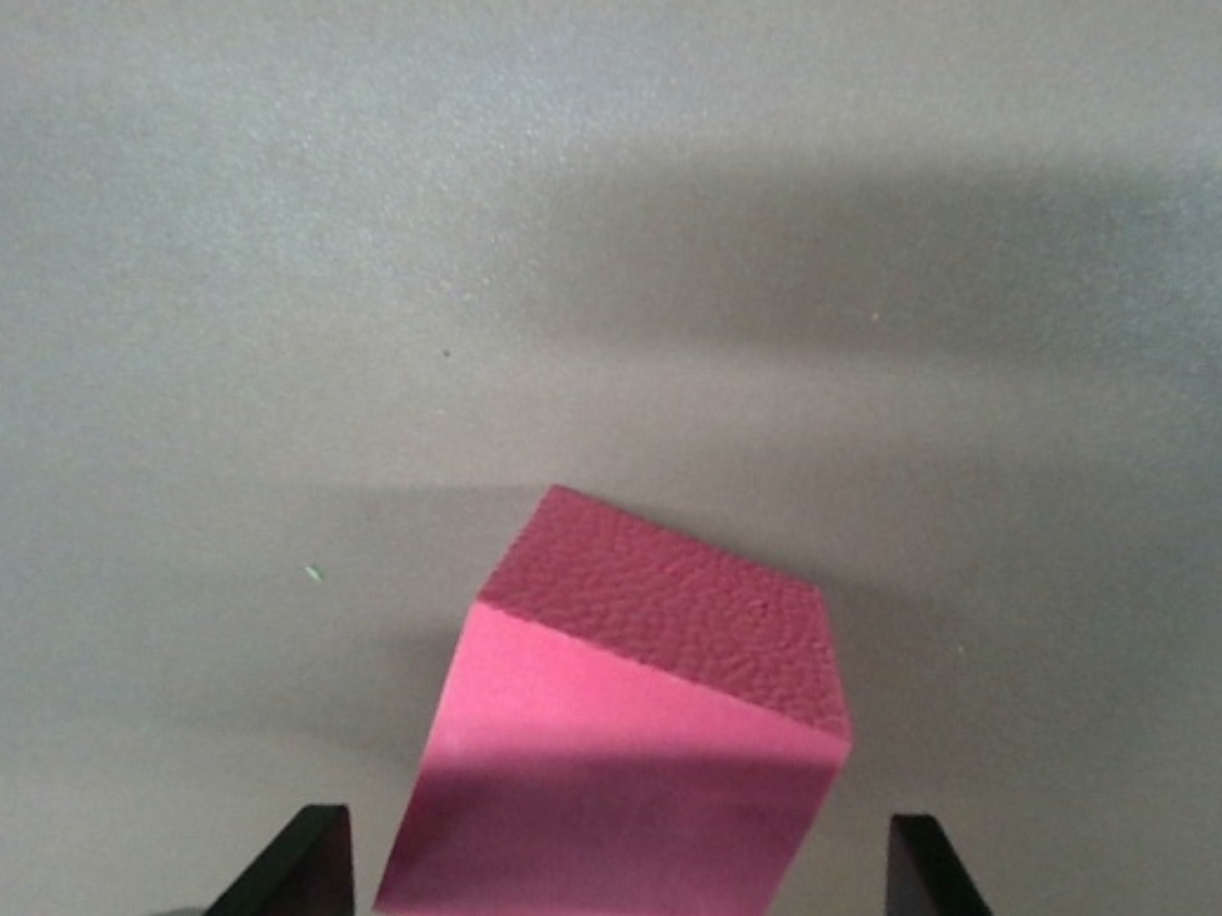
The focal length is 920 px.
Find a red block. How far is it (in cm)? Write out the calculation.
Position in the image: (627, 766)
Opposite edges: (443, 689), (812, 823)
Apparent span = √((812 - 443)² + (823 - 689)²) = 393 px
Physical span ≈ 5.9 cm
Depth = focal length × physical span / apparent span = 920 × 5.9 / 393 = 13.8 cm
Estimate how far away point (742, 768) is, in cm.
13.7
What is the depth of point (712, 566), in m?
0.179
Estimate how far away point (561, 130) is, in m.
0.166
